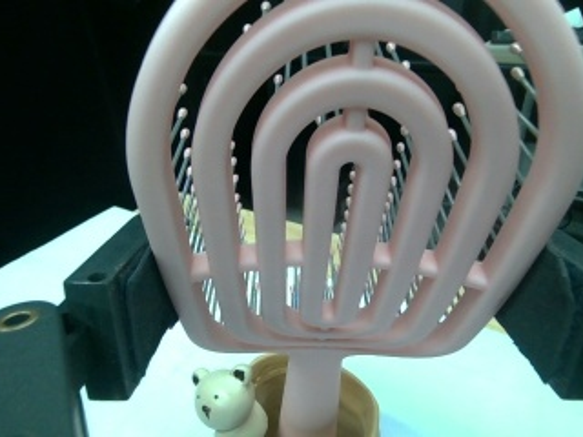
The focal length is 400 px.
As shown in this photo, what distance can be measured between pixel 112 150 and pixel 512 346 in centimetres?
129.6

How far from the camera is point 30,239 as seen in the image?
118.6 centimetres

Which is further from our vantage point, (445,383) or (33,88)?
(33,88)

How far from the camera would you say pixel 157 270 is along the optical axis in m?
0.082

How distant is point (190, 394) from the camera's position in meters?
0.285

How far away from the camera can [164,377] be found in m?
0.299

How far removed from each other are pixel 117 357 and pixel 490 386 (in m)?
0.277

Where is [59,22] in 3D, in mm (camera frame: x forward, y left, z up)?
(1082, 633, 535)

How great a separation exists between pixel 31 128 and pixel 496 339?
122.5 centimetres

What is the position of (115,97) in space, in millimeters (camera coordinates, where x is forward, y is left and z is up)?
(1253, 554, 382)

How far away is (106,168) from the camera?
4.288 ft

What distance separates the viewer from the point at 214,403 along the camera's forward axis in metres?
0.168

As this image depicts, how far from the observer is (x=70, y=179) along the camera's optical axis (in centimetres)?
121.9

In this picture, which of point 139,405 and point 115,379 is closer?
point 115,379

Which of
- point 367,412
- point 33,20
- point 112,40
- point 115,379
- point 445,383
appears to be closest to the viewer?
point 115,379

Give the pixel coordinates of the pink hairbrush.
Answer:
(359, 173)

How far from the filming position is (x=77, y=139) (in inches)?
47.17
